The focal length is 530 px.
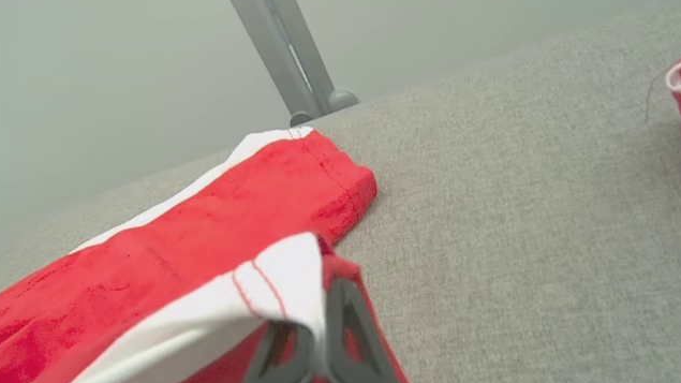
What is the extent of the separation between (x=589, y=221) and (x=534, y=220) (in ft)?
0.070

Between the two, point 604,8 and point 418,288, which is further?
point 604,8

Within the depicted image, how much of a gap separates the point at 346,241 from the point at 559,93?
0.142 m

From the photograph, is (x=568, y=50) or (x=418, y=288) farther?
(x=568, y=50)

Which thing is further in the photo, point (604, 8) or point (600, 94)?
point (604, 8)

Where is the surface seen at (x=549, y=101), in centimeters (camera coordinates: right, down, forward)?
(11.2, -4.7, 30.0)

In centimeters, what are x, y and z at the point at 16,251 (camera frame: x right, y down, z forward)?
(-28.1, 5.1, 43.5)

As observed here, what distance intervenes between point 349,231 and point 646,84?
167mm

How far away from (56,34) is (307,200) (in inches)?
20.01

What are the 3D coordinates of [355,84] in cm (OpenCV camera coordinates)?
(1.8, -12.8, 66.5)

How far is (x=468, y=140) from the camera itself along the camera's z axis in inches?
11.77

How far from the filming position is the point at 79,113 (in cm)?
69.5

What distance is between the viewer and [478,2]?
0.596 meters

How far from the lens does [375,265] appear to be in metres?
0.250

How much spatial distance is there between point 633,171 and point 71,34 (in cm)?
61.7

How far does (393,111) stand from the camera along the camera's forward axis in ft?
1.161

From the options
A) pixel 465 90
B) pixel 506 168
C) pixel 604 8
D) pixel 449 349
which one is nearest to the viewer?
pixel 449 349

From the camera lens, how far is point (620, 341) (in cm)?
18.3

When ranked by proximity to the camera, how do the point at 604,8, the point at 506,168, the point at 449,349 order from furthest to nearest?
the point at 604,8 > the point at 506,168 > the point at 449,349

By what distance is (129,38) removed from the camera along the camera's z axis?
62.9 cm

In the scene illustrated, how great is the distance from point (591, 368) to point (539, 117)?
15.2 centimetres

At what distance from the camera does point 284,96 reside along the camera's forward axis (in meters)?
0.669

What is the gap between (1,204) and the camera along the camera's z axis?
0.798m
